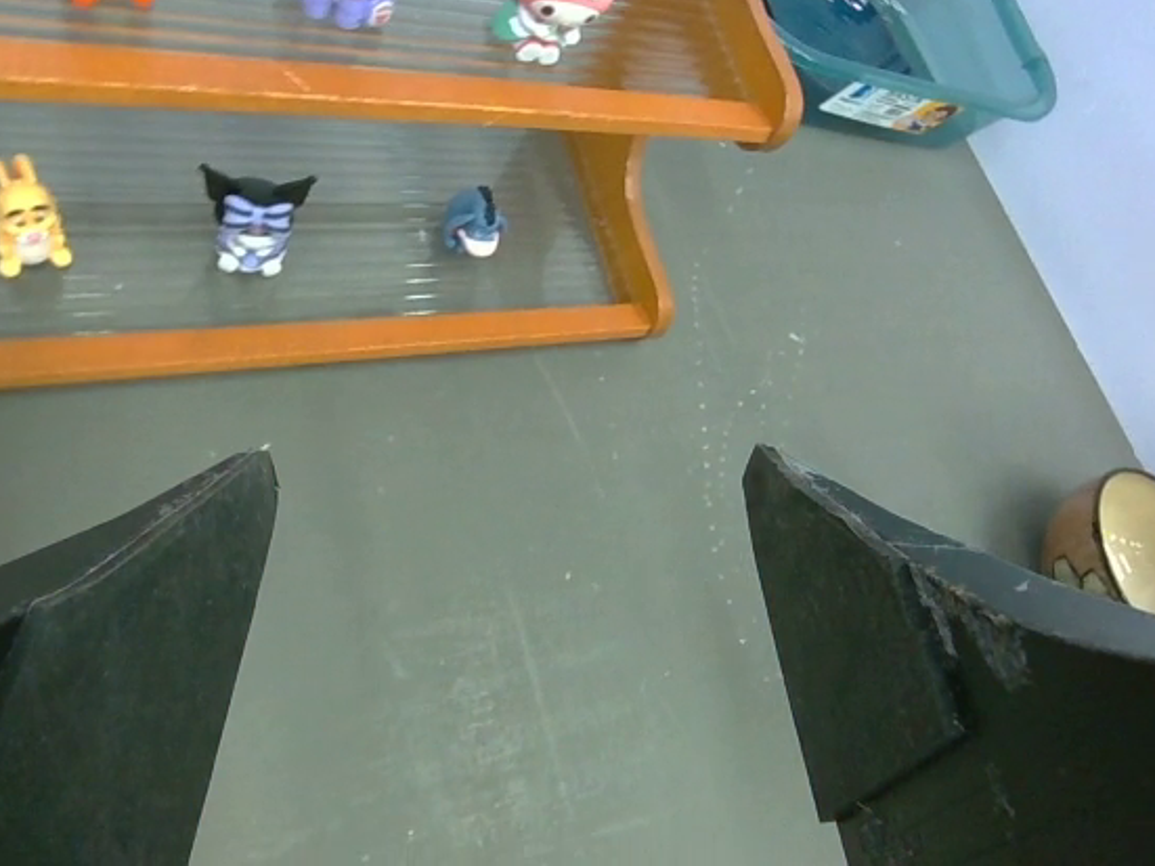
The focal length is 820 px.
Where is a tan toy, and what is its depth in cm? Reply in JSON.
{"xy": [26, 221], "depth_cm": 34.1}
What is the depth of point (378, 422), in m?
0.425
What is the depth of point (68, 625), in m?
0.081
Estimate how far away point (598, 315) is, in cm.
48.0
